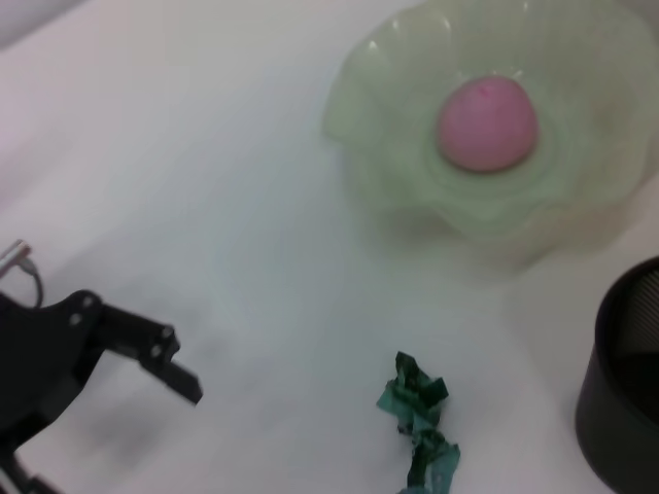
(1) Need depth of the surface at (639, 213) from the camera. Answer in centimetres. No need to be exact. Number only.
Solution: 38
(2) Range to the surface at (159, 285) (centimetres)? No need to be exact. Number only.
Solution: 43
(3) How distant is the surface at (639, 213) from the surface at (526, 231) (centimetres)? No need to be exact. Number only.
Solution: 7
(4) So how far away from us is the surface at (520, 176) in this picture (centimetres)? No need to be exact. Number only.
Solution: 41
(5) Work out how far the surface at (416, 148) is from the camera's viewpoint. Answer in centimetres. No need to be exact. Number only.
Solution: 44
